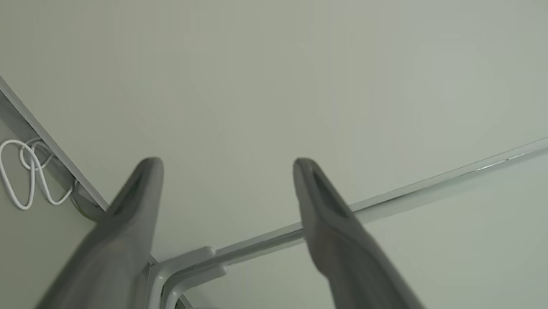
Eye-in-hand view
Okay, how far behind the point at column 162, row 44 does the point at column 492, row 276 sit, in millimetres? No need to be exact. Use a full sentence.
The distance from the camera to the point at column 492, row 276 exceeds that to the point at column 162, row 44 by 475 millimeters.

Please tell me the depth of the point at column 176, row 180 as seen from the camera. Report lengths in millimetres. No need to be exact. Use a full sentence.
Relative to the camera, the point at column 176, row 180 sits at a depth of 813 millimeters.

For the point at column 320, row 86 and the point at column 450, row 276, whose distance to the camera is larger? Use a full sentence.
In terms of distance to the camera, between the point at column 320, row 86 and the point at column 450, row 276 the larger belongs to the point at column 450, row 276.

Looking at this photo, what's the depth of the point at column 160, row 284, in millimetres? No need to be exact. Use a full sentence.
The z-distance from the camera to the point at column 160, row 284 is 942 millimeters.

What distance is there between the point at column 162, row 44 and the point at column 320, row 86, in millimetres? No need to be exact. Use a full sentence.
A straight line from the point at column 162, row 44 to the point at column 320, row 86 would be 323 millimeters long.

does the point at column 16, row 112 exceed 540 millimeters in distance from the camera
Yes.

